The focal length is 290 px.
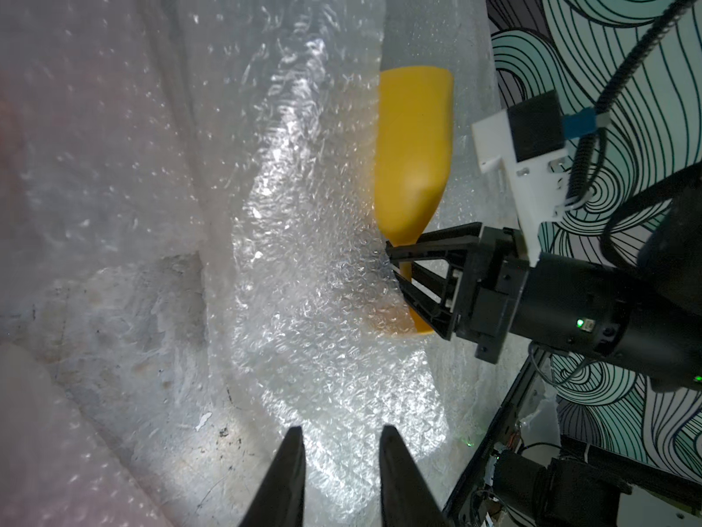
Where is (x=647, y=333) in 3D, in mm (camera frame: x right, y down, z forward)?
(168, 37, 173)

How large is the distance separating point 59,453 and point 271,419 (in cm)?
11.2

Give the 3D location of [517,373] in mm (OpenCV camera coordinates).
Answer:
(287, 178, 515)

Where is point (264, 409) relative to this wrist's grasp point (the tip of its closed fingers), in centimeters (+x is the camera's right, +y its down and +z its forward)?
(-5.8, 4.4, 11.0)

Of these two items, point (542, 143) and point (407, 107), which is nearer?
point (542, 143)

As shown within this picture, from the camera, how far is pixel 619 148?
0.450 m

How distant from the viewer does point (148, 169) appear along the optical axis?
15.8 cm

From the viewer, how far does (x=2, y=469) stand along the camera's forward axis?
123 mm

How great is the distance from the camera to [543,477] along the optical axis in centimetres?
38.2

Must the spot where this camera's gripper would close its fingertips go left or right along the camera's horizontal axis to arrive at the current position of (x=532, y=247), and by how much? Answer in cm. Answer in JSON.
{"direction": "right", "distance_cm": 11.7}

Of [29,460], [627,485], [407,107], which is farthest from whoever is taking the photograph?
[627,485]

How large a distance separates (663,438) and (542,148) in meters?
0.710

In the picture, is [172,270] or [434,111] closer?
[172,270]

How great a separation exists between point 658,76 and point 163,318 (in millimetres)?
610

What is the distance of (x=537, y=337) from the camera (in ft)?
0.654

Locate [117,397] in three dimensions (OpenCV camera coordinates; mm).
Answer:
(-124, 67, 151)

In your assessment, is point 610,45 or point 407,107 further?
point 610,45

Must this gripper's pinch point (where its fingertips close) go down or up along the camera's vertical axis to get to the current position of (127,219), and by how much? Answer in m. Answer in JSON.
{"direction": "up", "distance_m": 0.074}

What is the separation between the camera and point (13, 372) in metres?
0.126

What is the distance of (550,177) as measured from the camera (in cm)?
18.5

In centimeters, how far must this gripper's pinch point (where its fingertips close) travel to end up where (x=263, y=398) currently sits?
13.0

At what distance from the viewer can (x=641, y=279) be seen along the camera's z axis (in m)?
0.184

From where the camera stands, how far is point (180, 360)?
0.563 ft

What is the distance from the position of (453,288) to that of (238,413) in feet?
0.560

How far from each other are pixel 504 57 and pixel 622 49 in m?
0.148

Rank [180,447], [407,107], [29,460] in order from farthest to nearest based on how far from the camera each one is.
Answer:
1. [407,107]
2. [180,447]
3. [29,460]

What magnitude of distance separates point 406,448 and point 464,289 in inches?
5.44
